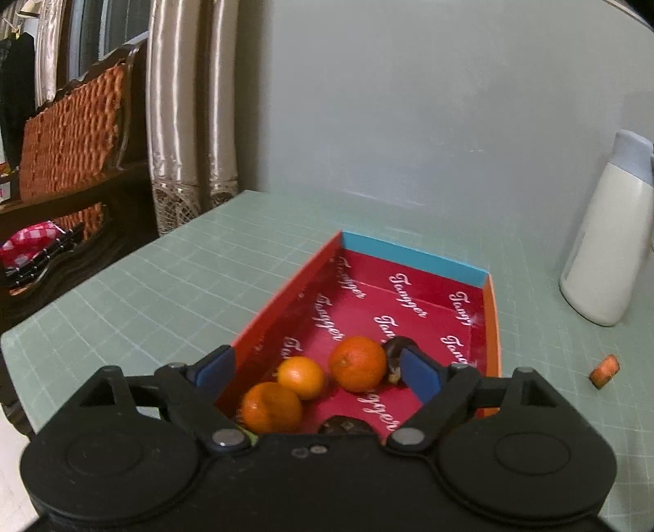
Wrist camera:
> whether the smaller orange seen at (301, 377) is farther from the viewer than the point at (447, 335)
Nope
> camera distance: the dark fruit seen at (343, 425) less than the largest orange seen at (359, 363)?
Yep
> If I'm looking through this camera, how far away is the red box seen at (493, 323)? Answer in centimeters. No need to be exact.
~22 cm
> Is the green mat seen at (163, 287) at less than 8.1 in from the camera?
Nope
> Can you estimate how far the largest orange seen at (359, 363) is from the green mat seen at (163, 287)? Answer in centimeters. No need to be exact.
~24 cm
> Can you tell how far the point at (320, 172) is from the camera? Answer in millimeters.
~564 mm
